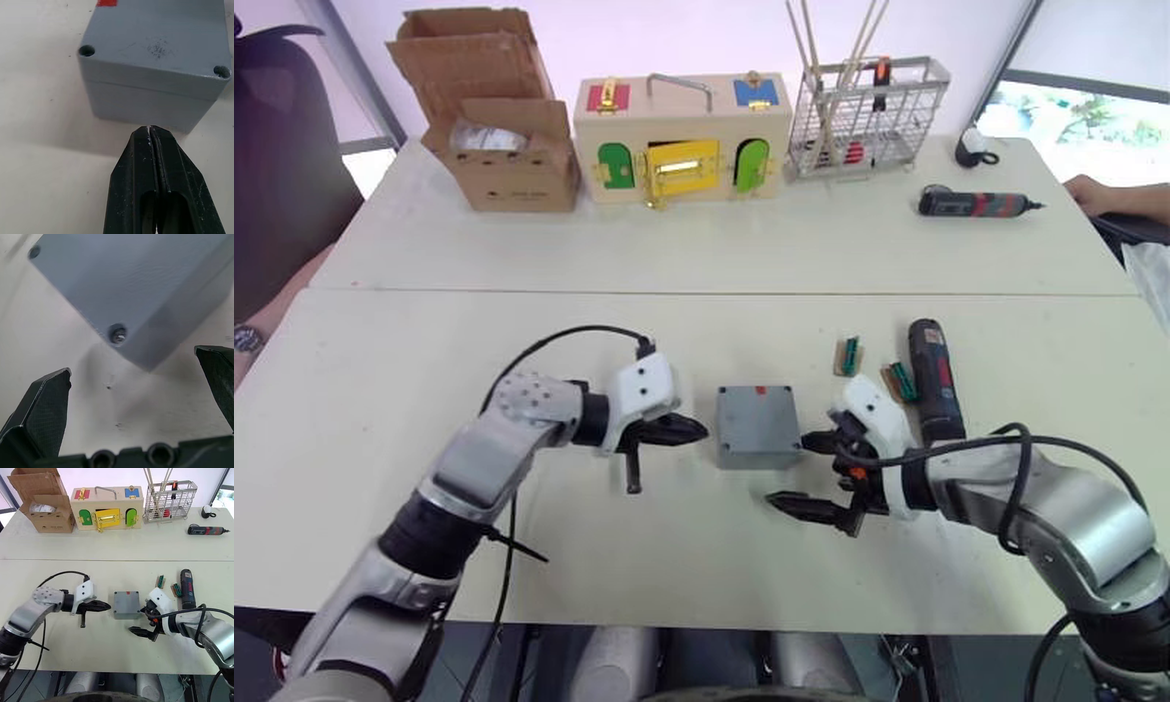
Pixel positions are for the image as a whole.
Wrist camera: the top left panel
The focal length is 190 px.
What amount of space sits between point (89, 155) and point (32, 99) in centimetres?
5.9

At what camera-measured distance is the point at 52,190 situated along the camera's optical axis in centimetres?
10.9

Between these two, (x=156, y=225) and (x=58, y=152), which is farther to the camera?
(x=58, y=152)

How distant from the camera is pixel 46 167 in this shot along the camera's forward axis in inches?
4.54

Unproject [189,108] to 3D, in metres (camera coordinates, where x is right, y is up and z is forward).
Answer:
(0.039, 0.005, 0.101)

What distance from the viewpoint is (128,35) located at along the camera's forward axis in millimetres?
91

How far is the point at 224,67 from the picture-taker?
81 millimetres

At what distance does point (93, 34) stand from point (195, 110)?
0.065 m

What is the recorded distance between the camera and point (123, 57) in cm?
8.4

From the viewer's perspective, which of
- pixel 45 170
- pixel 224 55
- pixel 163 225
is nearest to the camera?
pixel 163 225

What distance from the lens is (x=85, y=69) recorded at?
91mm

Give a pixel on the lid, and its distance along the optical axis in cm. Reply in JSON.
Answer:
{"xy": [159, 41], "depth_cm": 8.9}

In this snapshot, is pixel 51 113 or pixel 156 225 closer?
pixel 156 225

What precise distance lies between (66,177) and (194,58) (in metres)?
0.093

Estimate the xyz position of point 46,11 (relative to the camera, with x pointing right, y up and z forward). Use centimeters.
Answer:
(-6.7, 10.1, 18.7)

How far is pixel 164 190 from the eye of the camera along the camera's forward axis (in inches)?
2.24

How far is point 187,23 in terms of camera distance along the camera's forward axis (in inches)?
3.78
